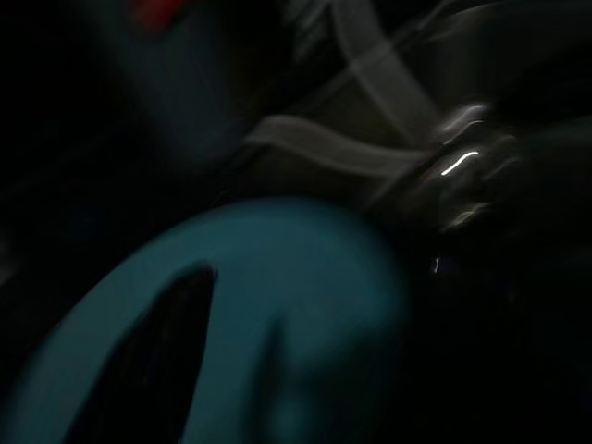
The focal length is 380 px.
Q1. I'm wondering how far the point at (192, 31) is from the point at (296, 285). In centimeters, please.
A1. Best guess: 26.7 centimeters.

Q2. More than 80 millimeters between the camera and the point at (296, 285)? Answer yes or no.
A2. yes

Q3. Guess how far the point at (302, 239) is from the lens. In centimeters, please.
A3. The point at (302, 239) sits about 20.4 centimeters away.

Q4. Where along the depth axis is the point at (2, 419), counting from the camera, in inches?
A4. Somewhere near 7.3 inches.

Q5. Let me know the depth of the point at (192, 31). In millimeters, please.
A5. The depth is 334 millimeters.

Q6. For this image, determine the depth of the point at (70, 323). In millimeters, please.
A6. Around 225 millimeters.

